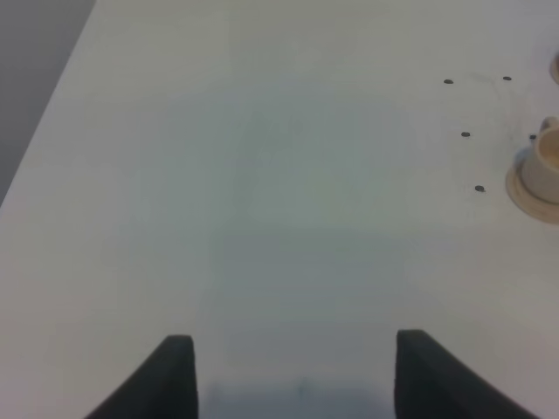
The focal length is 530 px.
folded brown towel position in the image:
No folded brown towel in this image.
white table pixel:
<262, 175>
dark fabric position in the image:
Dark fabric not found.
